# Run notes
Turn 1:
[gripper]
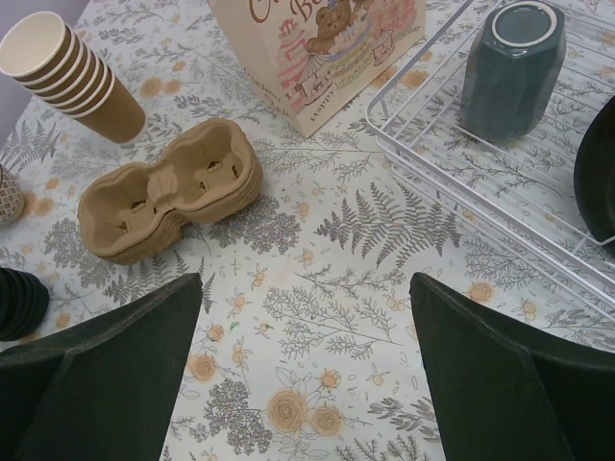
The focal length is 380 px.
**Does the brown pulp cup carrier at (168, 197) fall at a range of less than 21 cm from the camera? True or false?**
False.

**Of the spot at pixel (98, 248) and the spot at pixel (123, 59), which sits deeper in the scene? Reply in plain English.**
It would be the spot at pixel (123, 59).

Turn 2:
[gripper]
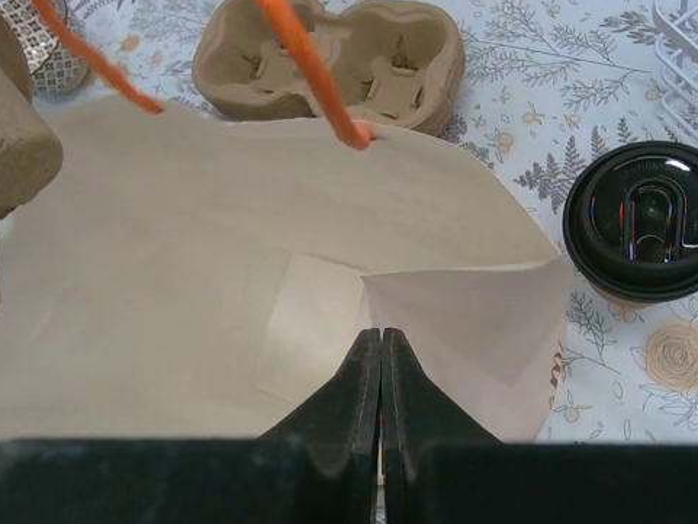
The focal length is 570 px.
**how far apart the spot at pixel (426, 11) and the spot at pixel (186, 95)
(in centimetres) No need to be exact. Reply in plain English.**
My estimate is 26 cm.

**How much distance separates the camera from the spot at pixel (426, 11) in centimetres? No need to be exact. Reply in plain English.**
Somewhere near 40 cm.

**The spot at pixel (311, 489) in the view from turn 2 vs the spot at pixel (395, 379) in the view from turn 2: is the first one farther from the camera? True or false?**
False.

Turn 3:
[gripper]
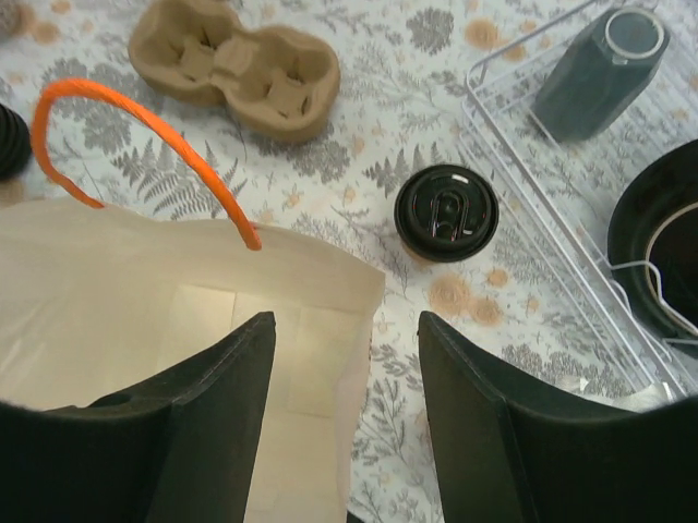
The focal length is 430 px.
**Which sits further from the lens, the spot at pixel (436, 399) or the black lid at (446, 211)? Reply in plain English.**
The black lid at (446, 211), I'd say.

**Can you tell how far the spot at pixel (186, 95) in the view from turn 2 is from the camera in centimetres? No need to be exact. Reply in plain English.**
Estimated at 56 cm.

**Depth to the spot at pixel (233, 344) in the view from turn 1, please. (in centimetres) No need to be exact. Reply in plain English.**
I'd say 42 cm.

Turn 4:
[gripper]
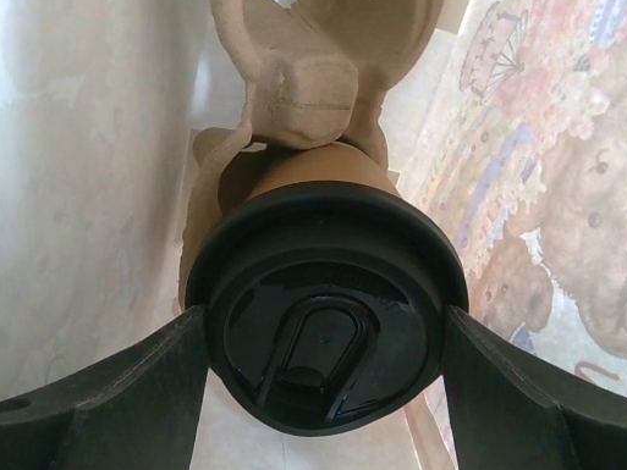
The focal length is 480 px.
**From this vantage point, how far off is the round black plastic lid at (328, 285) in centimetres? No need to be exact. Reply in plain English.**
I'd say 13 cm.

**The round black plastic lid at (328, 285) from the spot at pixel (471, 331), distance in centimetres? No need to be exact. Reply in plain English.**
Approximately 4 cm.

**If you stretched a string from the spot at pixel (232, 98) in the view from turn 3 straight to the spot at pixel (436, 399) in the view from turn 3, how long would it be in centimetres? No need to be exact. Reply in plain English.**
The distance is about 38 cm.

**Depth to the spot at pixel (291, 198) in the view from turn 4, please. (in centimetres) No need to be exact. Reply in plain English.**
About 13 cm.

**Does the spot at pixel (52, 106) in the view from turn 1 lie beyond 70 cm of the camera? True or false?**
False.

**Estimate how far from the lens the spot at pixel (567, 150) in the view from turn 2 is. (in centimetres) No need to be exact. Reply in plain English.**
It's roughly 41 cm from the lens.

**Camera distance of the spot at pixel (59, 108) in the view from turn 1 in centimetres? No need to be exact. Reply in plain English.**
I'd estimate 45 cm.

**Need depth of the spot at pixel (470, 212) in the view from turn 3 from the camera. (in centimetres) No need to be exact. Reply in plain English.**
Estimated at 36 cm.

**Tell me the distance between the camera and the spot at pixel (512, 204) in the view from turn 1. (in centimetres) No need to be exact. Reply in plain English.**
Around 39 cm.

